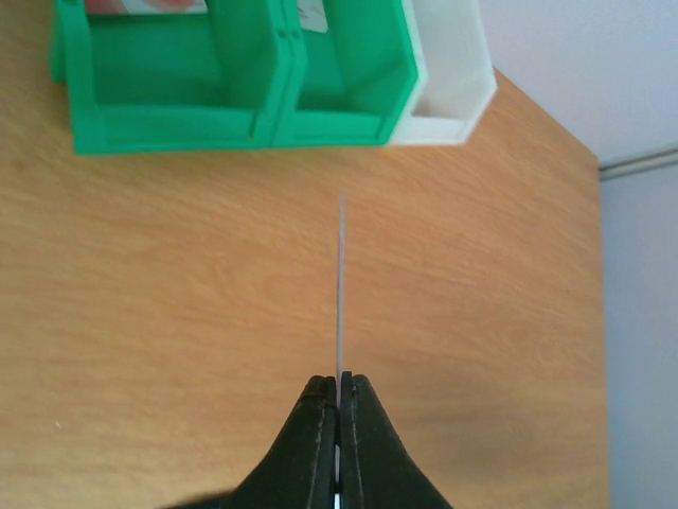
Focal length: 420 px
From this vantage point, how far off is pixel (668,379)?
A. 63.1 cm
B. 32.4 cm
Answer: A
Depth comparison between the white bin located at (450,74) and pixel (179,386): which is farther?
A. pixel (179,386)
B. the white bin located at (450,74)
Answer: B
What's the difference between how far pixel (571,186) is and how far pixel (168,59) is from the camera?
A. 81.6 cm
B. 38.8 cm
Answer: B
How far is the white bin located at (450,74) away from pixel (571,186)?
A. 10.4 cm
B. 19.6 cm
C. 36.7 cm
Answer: C
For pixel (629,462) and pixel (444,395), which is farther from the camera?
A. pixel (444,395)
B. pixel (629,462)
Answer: B
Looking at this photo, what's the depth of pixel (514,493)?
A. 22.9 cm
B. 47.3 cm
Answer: B
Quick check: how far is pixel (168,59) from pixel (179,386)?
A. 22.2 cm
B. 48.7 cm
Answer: A
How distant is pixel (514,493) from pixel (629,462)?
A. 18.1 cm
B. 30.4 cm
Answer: B
